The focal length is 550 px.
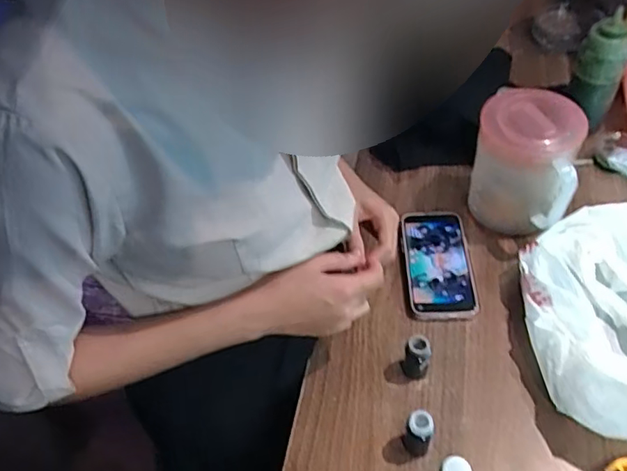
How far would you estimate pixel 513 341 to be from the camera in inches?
24.99

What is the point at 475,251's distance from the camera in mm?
721

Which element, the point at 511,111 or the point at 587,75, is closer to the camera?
the point at 511,111

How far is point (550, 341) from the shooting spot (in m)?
0.57

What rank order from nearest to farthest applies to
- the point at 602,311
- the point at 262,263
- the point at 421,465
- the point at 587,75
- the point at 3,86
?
the point at 3,86, the point at 262,263, the point at 421,465, the point at 602,311, the point at 587,75

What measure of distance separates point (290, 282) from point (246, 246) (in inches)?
3.02

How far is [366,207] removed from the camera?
0.62 metres

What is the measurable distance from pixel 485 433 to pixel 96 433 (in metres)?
1.26

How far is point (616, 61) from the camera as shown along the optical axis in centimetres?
77.5

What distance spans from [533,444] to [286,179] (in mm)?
369

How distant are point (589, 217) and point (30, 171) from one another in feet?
2.00

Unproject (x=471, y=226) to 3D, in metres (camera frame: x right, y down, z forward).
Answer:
(0.215, -0.013, 0.753)

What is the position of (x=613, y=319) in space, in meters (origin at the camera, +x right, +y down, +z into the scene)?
(0.344, 0.096, 0.637)

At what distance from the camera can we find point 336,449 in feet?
1.87

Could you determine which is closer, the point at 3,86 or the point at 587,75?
the point at 3,86

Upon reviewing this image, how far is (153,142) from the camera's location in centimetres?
38.2

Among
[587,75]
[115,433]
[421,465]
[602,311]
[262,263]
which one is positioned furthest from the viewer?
[115,433]

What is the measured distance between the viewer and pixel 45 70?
33.2cm

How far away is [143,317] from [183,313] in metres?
0.05

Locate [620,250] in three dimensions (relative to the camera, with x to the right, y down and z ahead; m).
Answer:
(0.351, 0.017, 0.634)

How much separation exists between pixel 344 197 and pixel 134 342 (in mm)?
243

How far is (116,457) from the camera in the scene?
1479 mm

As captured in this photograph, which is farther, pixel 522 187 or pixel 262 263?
pixel 522 187
